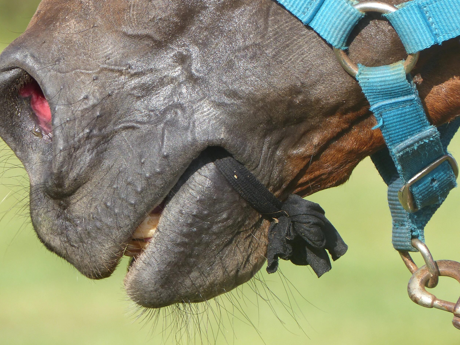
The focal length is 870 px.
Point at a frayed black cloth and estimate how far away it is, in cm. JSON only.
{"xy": [287, 219], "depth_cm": 59.9}
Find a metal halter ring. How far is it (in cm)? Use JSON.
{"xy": [383, 11], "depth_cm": 54.9}
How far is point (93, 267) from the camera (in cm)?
59.3
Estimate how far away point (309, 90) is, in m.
0.575
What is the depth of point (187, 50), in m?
0.558
